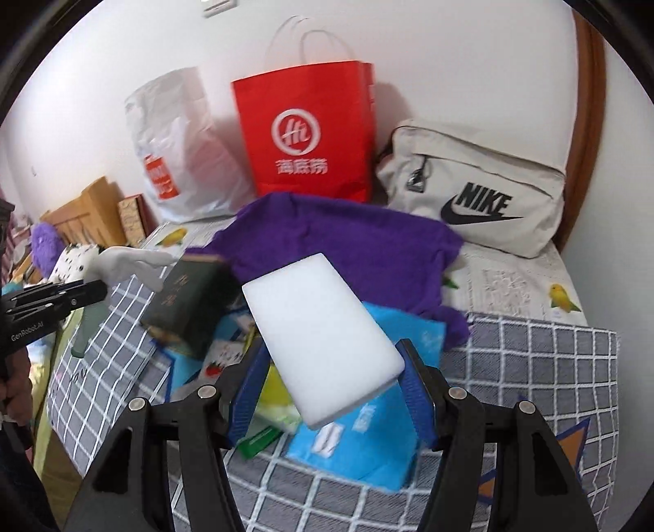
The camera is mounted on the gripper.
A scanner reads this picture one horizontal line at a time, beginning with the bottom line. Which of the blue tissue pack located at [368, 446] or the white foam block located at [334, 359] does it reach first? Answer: the blue tissue pack
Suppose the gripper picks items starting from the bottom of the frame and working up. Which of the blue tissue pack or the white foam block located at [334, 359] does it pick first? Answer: the blue tissue pack
